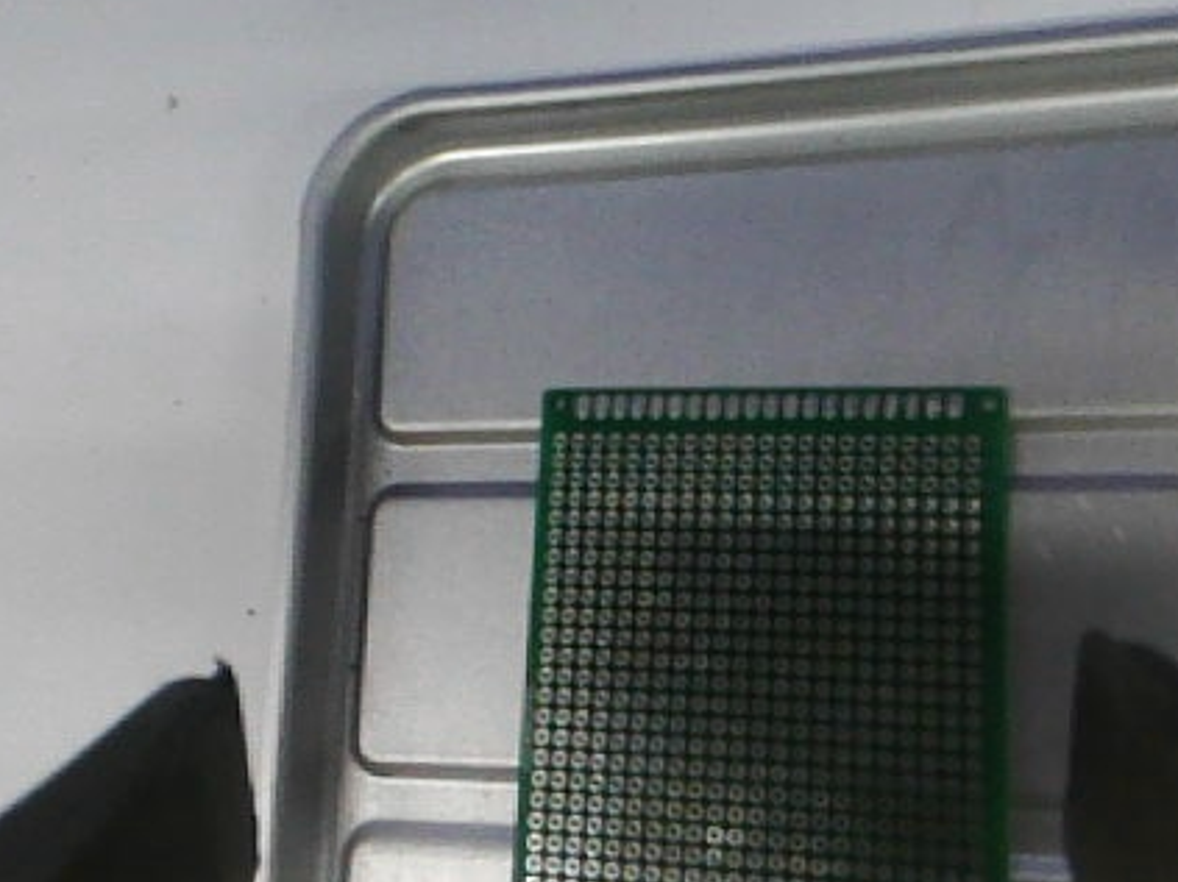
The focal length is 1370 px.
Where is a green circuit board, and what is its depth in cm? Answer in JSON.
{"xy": [761, 872], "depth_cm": 16.8}
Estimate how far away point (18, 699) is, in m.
0.204
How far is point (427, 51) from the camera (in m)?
0.209
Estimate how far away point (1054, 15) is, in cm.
18.4
